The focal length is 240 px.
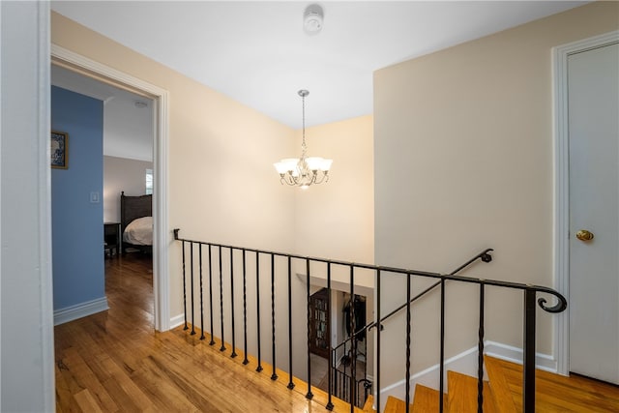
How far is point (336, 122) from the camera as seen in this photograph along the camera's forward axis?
3662 mm

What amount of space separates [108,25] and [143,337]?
2.46 meters

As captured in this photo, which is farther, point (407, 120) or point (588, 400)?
point (407, 120)

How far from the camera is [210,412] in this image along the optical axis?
1.31 m

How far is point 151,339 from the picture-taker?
2.01 meters

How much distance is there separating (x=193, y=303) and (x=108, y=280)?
2.47m

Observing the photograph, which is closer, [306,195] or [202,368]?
[202,368]

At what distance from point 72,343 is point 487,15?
4.04 metres

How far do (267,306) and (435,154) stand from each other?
296 cm

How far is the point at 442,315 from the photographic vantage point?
3.60 ft

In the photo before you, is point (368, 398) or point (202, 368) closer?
point (202, 368)

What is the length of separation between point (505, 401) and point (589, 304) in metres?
0.84

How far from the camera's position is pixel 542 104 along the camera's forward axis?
5.43ft

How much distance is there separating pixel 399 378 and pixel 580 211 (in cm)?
191

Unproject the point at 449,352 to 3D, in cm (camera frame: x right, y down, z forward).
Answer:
(116, 121, 195)

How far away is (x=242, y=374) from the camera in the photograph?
1621 millimetres

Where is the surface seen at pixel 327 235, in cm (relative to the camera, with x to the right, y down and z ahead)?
(29, 47, 378)

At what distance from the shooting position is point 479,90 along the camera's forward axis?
187 centimetres

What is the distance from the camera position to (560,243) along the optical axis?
1579 millimetres

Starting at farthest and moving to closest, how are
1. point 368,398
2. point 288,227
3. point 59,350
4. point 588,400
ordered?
point 288,227 → point 368,398 → point 59,350 → point 588,400

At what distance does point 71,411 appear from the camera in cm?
129

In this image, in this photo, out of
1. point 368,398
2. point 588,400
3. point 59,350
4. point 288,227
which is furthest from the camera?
point 288,227

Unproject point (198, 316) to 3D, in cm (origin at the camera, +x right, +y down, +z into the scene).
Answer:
(-115, 115, 246)
